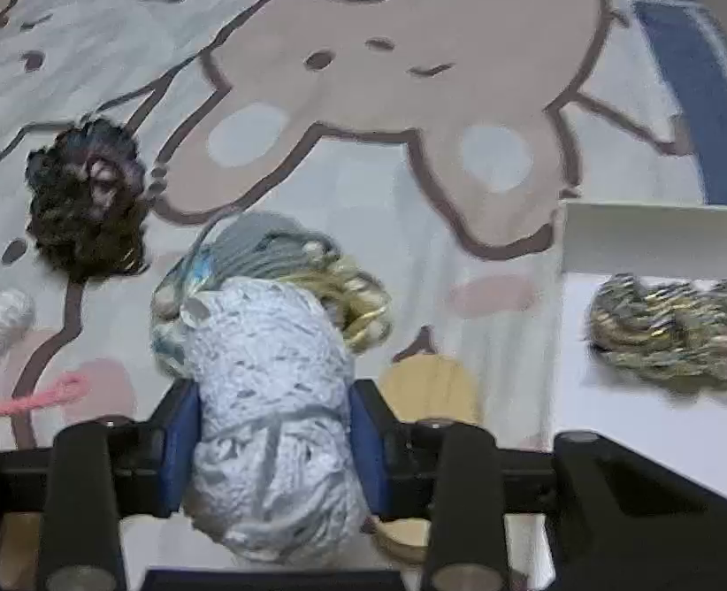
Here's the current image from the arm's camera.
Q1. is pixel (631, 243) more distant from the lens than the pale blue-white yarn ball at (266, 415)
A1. Yes

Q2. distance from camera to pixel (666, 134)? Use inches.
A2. About 15.2 in from the camera.

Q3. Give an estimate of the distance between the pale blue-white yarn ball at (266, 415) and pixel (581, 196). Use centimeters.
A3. About 29.5 cm, straight-line.

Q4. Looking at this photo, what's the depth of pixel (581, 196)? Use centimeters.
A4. 36.9 cm, roughly.

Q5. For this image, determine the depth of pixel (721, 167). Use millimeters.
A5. Maybe 375 mm.

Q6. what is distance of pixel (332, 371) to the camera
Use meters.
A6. 0.136 m or so.

